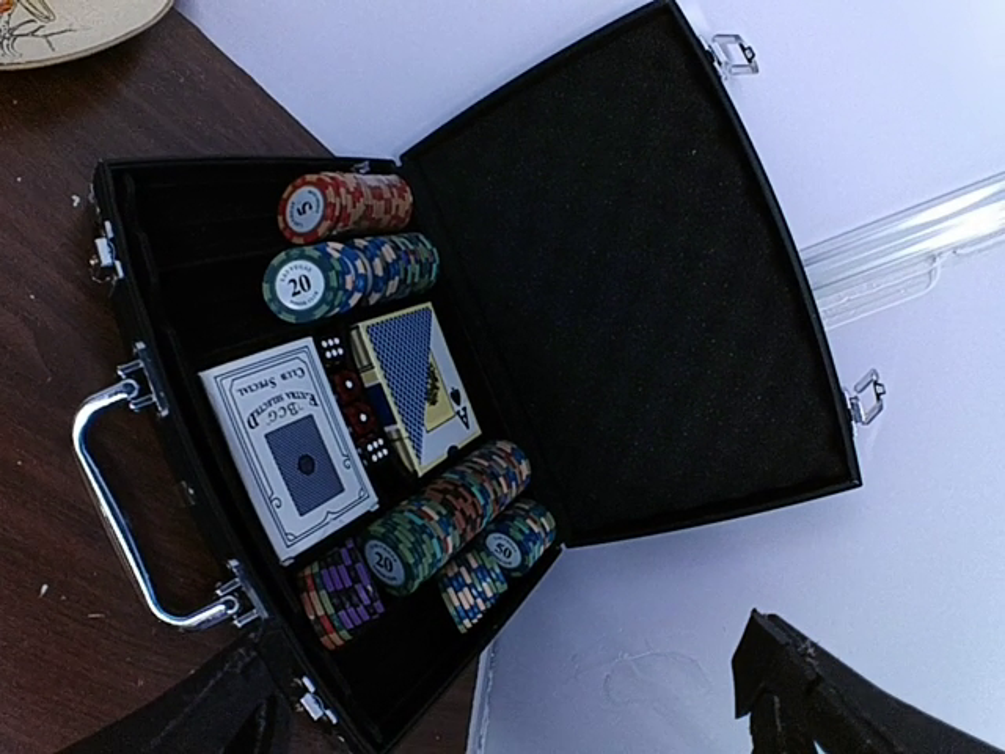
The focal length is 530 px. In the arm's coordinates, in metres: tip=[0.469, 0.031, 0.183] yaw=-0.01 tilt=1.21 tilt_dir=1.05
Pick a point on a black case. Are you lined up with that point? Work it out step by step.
Black case: at (622, 299)
Spot straight below the gripper: (206, 633)
Gap right in the image ≈ 0.146 m
Gap up in the image ≈ 0.194 m
Image right, in the arm's axes = (cos(yaw), sin(yaw)) = (cos(-0.01), sin(-0.01)) = (1.000, -0.010)
Image up, in the arm's axes = (-sin(yaw), cos(yaw)) = (0.010, 1.000)
Move = gap right × image right + gap up × image up = 0.146 × (1.000, -0.010) + 0.194 × (0.010, 1.000) = (0.148, 0.193) m
Goal = tip + move = (0.469, 0.031) + (0.148, 0.193) = (0.617, 0.224) m
Length of the move = √(0.148² + 0.193²) = 0.243 m
Lined up (within 0.02 m)? 0.243 ≥ 0.02, so no
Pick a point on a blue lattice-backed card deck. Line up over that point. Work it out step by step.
Blue lattice-backed card deck: at (405, 365)
Spot straight below the gripper: (206, 633)
Gap right in the image ≈ 0.076 m
Gap up in the image ≈ 0.158 m
Image right, in the arm's axes = (cos(yaw), sin(yaw)) = (cos(-0.01), sin(-0.01)) = (1.000, -0.010)
Image up, in the arm's axes = (-sin(yaw), cos(yaw)) = (0.010, 1.000)
Move = gap right × image right + gap up × image up = 0.076 × (1.000, -0.010) + 0.158 × (0.010, 1.000) = (0.078, 0.157) m
Goal = tip + move = (0.469, 0.031) + (0.078, 0.157) = (0.547, 0.188) m
Length of the move = √(0.078² + 0.157²) = 0.175 m
Lined up before moving (within 0.02 m)? 0.175 ≥ 0.02, so no
